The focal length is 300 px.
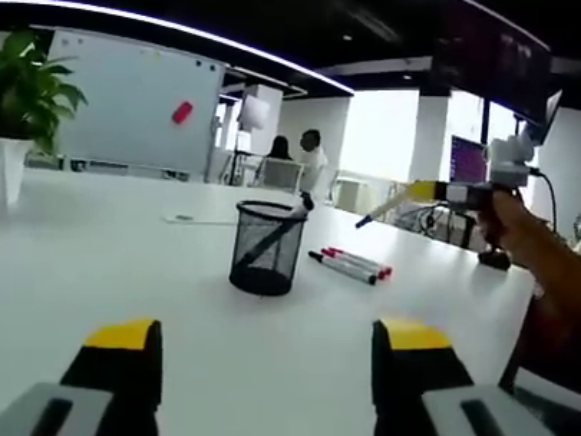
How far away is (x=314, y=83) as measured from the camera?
5.358 metres

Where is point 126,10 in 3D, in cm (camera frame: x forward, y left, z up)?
(274.2, 201.5, 260.0)

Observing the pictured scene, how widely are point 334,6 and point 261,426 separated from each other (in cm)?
381.0

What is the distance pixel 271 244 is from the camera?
0.344 meters

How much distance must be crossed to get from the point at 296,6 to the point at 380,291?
3692 millimetres

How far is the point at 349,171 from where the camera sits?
17.403ft

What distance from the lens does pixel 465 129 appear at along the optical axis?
12.790 ft

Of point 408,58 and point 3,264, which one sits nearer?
point 3,264

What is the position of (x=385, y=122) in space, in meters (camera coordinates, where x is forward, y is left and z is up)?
(4.953, -1.690, 1.629)

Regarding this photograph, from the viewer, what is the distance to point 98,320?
22.0 cm

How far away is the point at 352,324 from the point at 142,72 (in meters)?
1.371

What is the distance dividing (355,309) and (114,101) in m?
1.314

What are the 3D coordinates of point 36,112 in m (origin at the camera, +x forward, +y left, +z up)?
(0.368, 0.442, 0.177)

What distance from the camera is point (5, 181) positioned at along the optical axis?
0.368 m

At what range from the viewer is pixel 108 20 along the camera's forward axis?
309.5 centimetres

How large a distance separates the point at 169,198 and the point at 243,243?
0.517 m

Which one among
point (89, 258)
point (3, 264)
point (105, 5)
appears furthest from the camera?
point (105, 5)

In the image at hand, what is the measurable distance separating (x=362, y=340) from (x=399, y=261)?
1.141 ft

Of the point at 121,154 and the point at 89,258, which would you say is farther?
the point at 121,154

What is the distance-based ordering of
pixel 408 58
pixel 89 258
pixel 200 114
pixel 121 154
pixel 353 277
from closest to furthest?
pixel 89 258 < pixel 353 277 < pixel 121 154 < pixel 200 114 < pixel 408 58

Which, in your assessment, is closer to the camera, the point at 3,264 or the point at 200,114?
the point at 3,264

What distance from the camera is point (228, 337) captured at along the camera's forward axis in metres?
0.257

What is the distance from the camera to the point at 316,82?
17.451 ft
